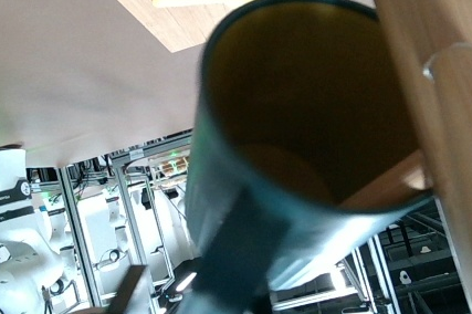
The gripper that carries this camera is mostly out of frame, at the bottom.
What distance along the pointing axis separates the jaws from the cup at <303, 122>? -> 2.3 cm in the pointing direction.
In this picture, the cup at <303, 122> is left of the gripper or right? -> Right, no doubt.
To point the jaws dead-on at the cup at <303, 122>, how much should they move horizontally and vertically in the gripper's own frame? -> Move 4.4 cm right and 7.0 cm up.
